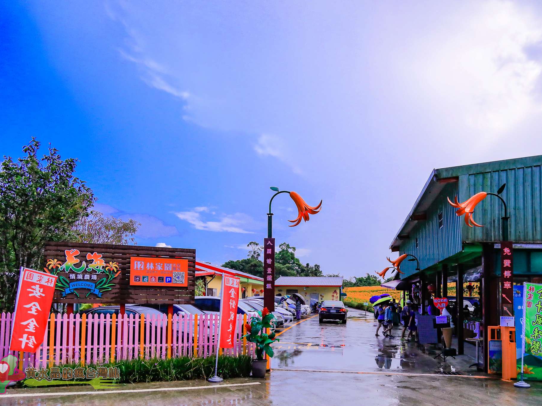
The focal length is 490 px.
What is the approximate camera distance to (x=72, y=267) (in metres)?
11.3

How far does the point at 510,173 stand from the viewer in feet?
42.3

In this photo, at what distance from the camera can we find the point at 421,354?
594 inches

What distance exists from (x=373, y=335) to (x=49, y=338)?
47.6 feet

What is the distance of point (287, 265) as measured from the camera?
2838 inches

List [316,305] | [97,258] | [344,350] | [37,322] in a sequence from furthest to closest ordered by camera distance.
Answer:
[316,305] > [344,350] > [97,258] > [37,322]

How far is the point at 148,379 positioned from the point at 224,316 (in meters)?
1.85

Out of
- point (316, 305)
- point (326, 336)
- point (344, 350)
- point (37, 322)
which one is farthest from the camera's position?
point (316, 305)

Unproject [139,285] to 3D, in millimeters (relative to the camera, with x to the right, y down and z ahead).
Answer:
(-3083, 1944, 11536)

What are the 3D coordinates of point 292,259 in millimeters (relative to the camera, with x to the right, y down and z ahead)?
(3462, 8990, 77811)

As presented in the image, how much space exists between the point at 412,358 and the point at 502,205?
4999mm

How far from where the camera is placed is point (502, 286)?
1109cm

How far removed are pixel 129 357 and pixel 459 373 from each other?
24.5 ft

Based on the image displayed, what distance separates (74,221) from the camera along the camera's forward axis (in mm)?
13803

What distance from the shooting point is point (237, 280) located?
1084 cm

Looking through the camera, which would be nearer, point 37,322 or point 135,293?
point 37,322

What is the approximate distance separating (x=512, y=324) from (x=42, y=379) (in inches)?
383

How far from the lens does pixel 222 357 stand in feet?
33.4

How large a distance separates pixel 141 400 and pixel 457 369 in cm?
779

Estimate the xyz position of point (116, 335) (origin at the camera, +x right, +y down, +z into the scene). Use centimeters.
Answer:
(-338, 293, 1081)

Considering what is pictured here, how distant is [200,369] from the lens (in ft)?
32.4

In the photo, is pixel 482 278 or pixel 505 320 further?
pixel 482 278

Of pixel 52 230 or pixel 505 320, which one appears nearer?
pixel 505 320
